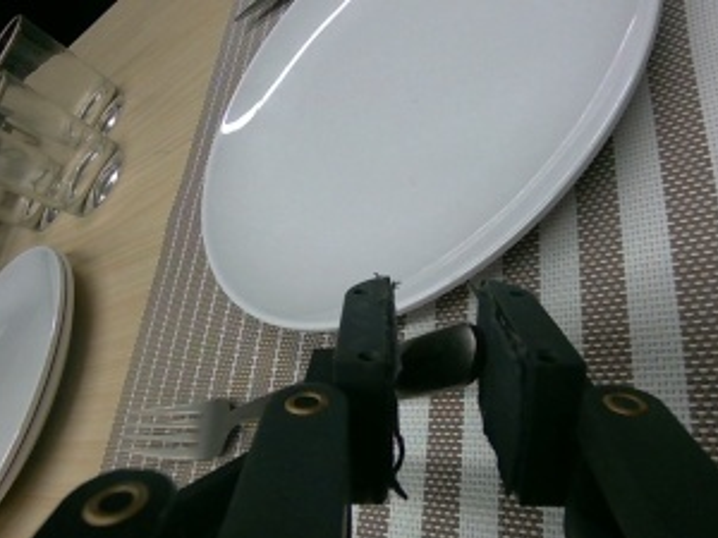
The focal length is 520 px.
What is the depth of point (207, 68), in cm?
35.5
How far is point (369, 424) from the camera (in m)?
0.069
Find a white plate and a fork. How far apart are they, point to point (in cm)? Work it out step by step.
White plate: at (422, 113), depth ≈ 19.6 cm
Fork: at (187, 429), depth ≈ 21.7 cm
Gap in the image plane ≈ 15.8 cm
Depth gap = 21.7 - 19.6 = 2.1 cm
Total distance = sqrt(gap in the image plane^2 + depth gap^2) = sqrt(15.8^2 + 2.1^2) = 15.9 cm
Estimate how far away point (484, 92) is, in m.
0.178
